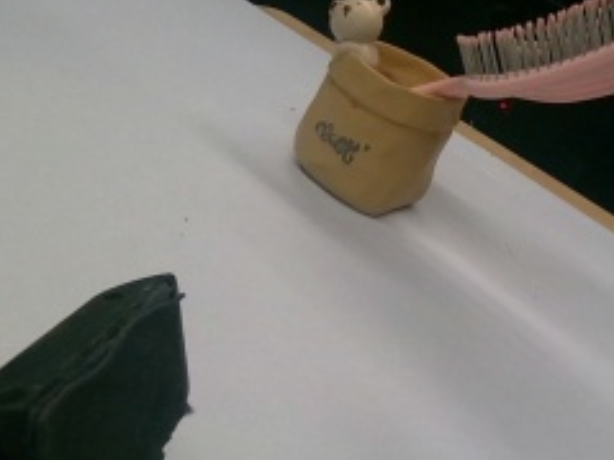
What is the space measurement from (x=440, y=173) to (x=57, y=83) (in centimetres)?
24.7

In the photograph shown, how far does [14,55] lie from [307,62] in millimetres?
241

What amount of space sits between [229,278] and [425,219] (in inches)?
5.62

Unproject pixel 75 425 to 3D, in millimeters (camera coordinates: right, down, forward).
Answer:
(-25, 21, 64)

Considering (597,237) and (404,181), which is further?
(597,237)

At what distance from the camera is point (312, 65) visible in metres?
0.524

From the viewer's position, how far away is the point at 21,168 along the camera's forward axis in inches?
10.53

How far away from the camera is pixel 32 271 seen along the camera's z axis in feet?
0.709

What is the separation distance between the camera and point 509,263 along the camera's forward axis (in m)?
0.317

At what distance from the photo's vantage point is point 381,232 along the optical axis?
1.006 ft

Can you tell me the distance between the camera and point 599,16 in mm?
213

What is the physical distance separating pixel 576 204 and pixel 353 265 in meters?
0.319

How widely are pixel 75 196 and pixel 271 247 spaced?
8.6 centimetres

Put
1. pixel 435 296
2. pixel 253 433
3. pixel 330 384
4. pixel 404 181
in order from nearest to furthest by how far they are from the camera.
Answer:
1. pixel 253 433
2. pixel 330 384
3. pixel 435 296
4. pixel 404 181

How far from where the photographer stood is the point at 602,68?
8.37 inches

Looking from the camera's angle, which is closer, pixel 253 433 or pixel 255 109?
pixel 253 433

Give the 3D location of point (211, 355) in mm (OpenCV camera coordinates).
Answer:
(-33, 45, 203)

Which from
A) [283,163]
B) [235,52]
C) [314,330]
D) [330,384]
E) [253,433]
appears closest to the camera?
[253,433]

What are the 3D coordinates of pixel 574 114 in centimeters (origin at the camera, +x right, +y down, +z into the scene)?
(81.5, -35.5, 162.4)

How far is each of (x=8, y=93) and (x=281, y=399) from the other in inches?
9.19

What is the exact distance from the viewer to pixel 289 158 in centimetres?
35.0

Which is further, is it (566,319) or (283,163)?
(283,163)

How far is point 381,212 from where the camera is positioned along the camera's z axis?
31.7 centimetres
